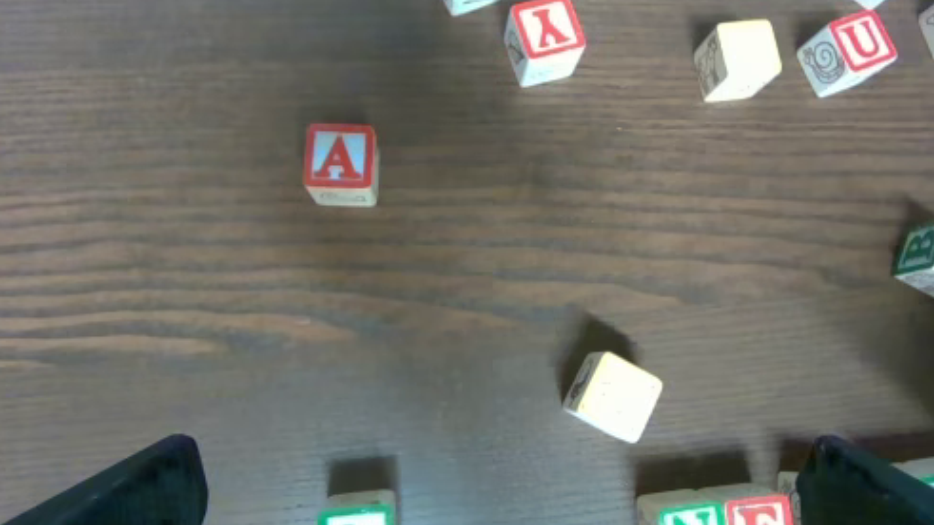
Cropping away the half of the image with the pale block at [740, 52], which half would be kept, right or left?
left
Would panning the wrist camera slightly left bring the pale block at [740, 52] nearer the image centre?
no
